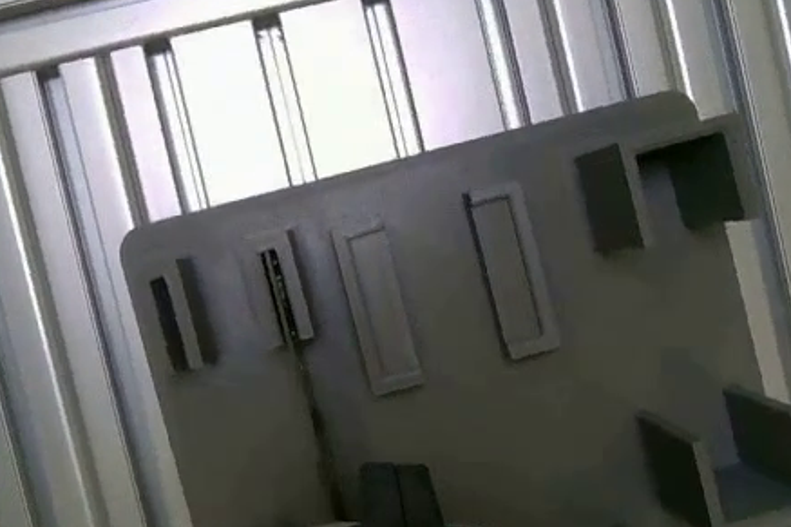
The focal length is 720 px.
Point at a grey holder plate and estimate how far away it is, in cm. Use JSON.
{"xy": [520, 323], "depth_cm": 24.1}
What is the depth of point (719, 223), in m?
0.250
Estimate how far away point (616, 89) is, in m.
0.258
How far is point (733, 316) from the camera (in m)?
0.251
